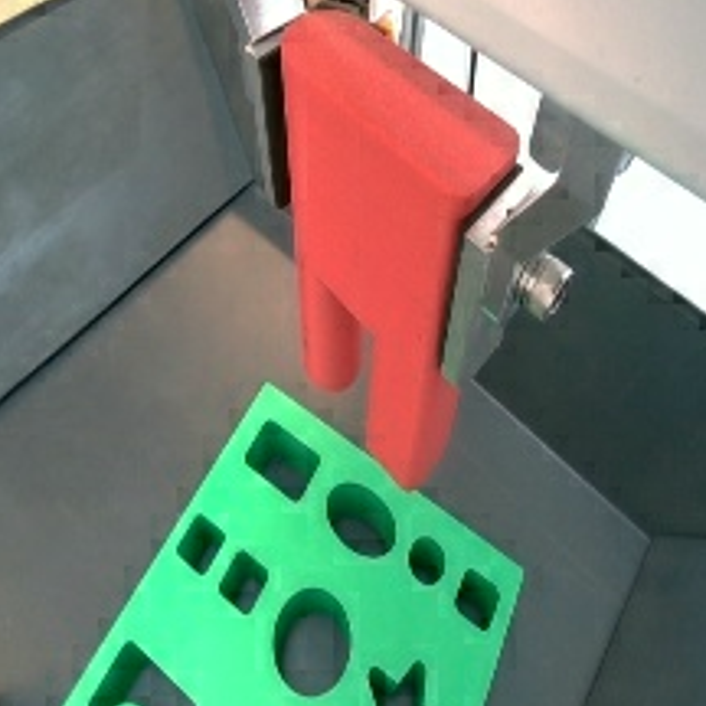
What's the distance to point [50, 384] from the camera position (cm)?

Point [50, 384] appears at a camera distance of 47.7 cm.

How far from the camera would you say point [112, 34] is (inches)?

Point [112, 34] appears at a camera distance of 20.2 in.

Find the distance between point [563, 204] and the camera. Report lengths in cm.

Along the camera's viewing axis, point [563, 204] is 9.8 cm out.

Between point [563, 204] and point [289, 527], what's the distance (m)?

Point [563, 204] and point [289, 527] are 0.313 m apart.

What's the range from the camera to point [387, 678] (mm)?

The distance between the lens and point [387, 678] is 337 mm.

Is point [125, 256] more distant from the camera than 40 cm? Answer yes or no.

Yes

